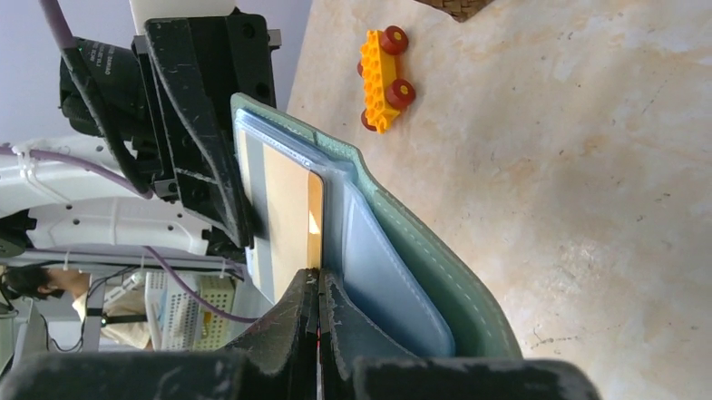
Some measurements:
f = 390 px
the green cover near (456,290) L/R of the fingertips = right
